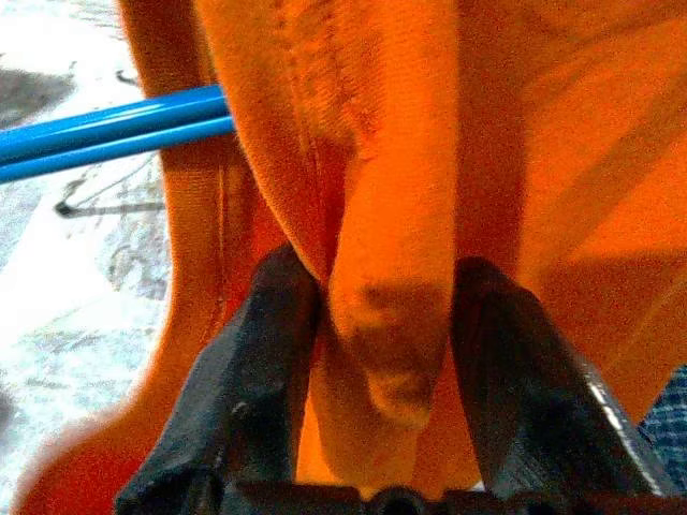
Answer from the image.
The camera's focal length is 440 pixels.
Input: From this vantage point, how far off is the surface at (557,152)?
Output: 9.4 centimetres.
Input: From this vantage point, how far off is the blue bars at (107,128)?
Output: 7.8 centimetres.
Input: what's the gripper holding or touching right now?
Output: it's pinching a fold of orange cloth.
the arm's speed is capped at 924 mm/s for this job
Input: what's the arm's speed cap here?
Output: 924 mm/s
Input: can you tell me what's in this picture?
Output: a close-up of orange fabric between two black gripper fingers, with shiny blue bars on the left and a blurry pale surface behind.
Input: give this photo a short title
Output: gripper pinching orange fabric
